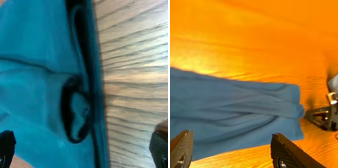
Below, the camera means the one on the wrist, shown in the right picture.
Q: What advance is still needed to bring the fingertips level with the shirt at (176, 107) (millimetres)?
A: 223 mm
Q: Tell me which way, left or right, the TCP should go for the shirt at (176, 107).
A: left
